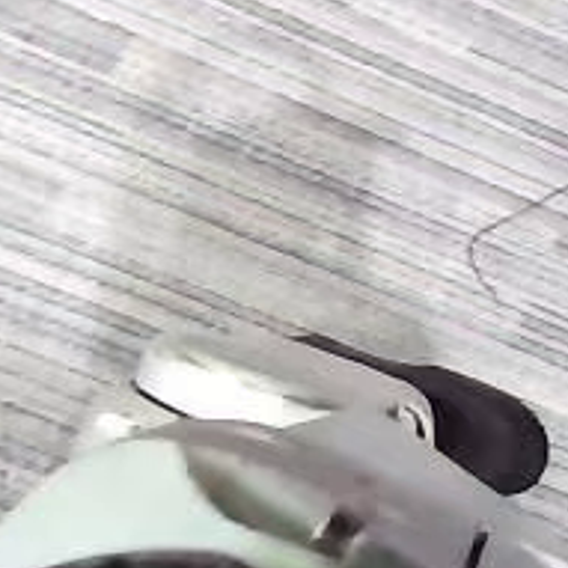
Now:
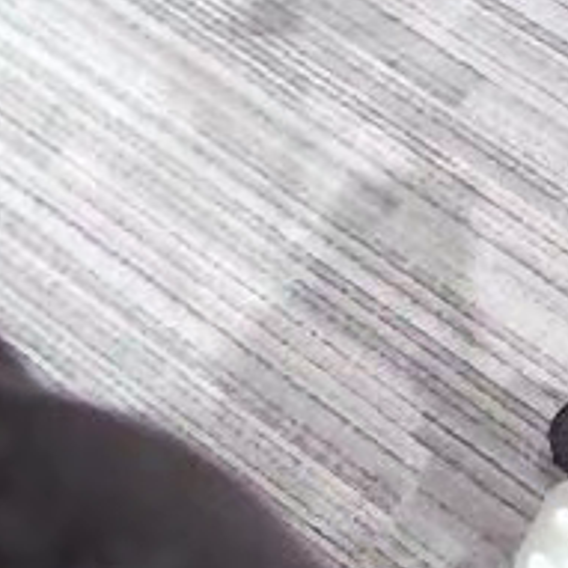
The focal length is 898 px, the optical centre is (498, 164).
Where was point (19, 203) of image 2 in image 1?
out of view
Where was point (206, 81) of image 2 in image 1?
out of view
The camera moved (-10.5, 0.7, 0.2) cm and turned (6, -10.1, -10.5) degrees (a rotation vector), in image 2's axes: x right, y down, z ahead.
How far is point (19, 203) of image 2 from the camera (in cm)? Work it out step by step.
In image 1: out of view, so can't triangulate
Estimated depth: about 59.3 cm
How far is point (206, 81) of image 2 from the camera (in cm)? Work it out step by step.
In image 1: out of view, so can't triangulate
Estimated depth: about 60.8 cm
